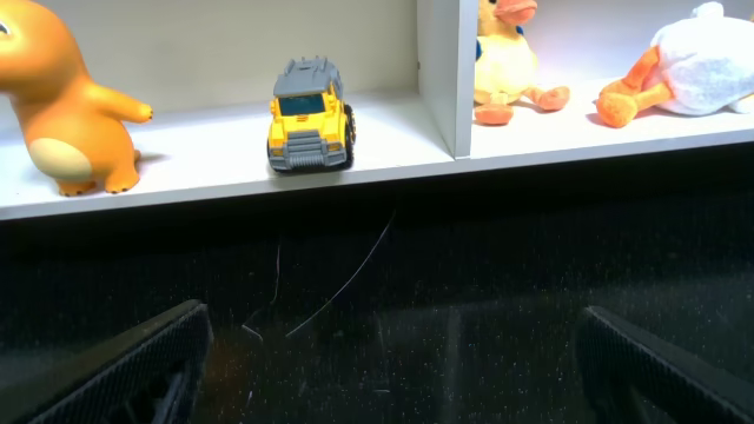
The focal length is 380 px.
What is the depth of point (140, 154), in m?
0.358
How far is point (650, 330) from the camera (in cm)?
26.6
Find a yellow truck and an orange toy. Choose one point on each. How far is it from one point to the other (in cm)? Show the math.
Yellow truck: pixel (310, 116), depth ≈ 25.4 cm
Orange toy: pixel (64, 112), depth ≈ 26.6 cm
Gap across the image ≈ 17.5 cm
Depth gap = 26.6 − 25.4 = 1.2 cm
Distance = √(gap across the image² + depth gap²) = √(17.5² + 1.2²) = 17.5 cm
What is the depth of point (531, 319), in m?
0.283
